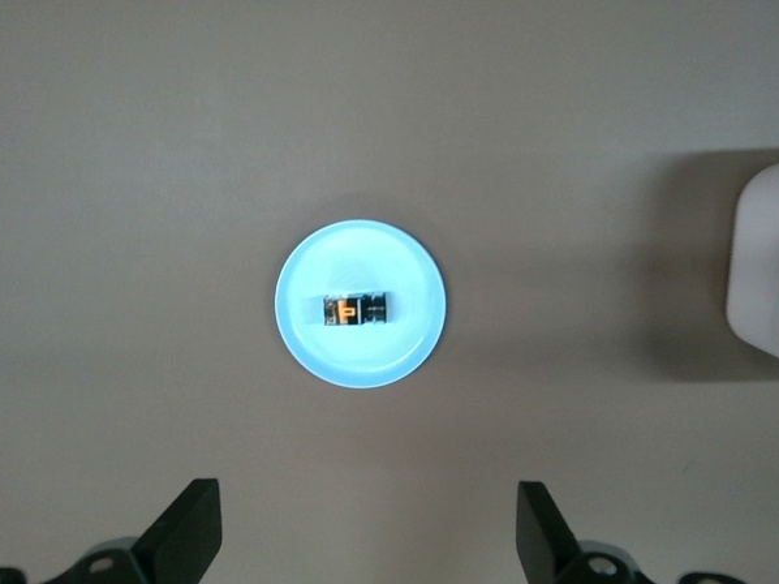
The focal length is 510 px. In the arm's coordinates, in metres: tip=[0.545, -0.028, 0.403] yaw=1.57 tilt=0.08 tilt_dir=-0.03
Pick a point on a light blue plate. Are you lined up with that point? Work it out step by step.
Light blue plate: pixel (357, 254)
Spot straight below the gripper: (391, 312)
Offset right in the image ≈ -0.036 m
Offset up in the image ≈ 0.065 m
Image right, in the arm's axes = (cos(yaw), sin(yaw)) = (cos(1.57), sin(1.57)) = (0.001, 1.000)
Image up, in the arm's axes = (-sin(yaw), cos(yaw)) = (-1.000, 0.001)
Move = offset right × image right + offset up × image up = -0.036 × (0.001, 1.000) + 0.065 × (-1.000, 0.001) = (-0.065, -0.036) m
Goal = tip + move = (0.545, -0.028) + (-0.065, -0.036) = (0.480, -0.064) m
Distance to move = √((-0.065)² + (-0.036)²) = 0.074 m
Lined up (within 0.02 m)? 0.074 ≥ 0.02, so no
